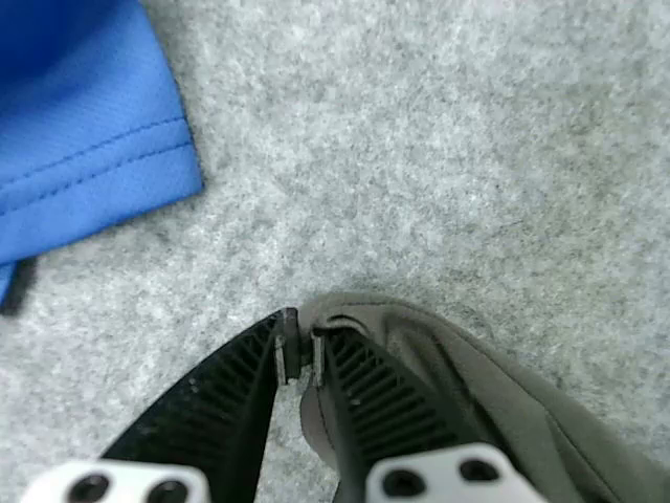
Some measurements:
The blue shirt at (85, 126) and the point at (389, 107): distance? Use mm. Just the number.
Answer:
82
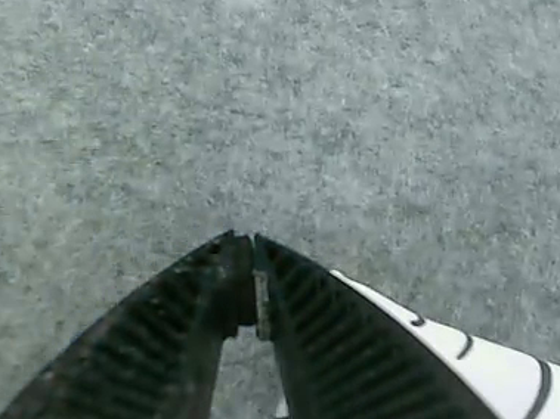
The folded white shirt at (528, 409) and the point at (365, 19): distance? Use mm. Just the number.
Answer:
131
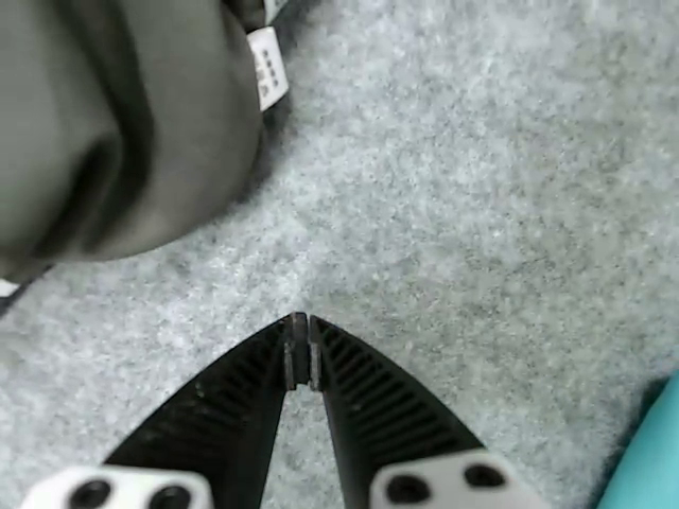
The dark grey garment at (105, 128) and the point at (570, 129): distance? Use mm. Just the number.
Answer:
108
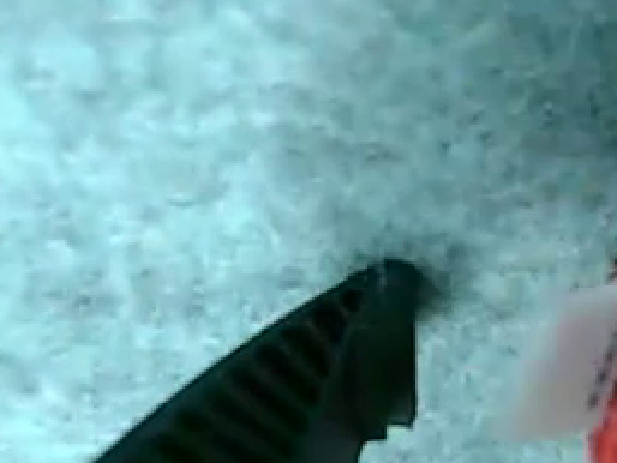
The small white tag at (574, 356) and the point at (166, 349): distance? Use mm. Just the number.
Answer:
52
